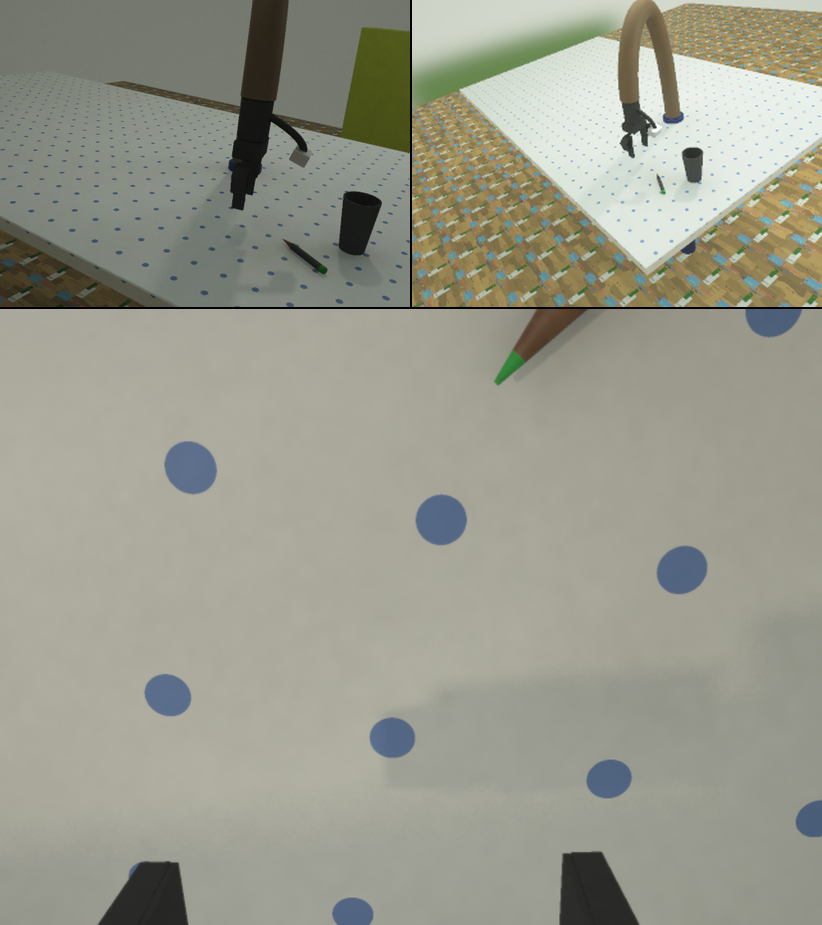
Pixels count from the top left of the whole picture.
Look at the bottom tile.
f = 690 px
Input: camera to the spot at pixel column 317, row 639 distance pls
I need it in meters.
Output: Somewhere near 0.167 meters.
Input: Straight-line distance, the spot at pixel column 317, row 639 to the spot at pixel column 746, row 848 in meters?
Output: It's about 0.128 meters.
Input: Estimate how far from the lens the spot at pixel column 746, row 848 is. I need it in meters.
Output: 0.186 meters from the camera.
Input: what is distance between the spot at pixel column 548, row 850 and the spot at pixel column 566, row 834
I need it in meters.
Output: About 0.007 meters, straight-line.
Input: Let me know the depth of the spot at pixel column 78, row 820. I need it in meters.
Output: About 0.185 meters.
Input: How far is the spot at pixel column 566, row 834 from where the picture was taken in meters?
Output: The camera is 0.185 meters from the spot at pixel column 566, row 834.
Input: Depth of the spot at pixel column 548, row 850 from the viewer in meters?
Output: It's roughly 0.187 meters from the lens.
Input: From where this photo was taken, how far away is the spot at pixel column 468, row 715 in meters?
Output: Estimated at 0.174 meters.
